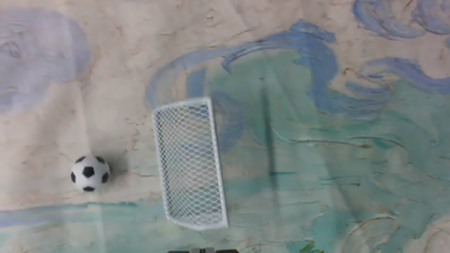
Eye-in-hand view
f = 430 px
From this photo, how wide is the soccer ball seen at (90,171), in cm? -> Something like 3.3 cm.
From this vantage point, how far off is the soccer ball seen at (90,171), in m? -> Around 0.388 m.
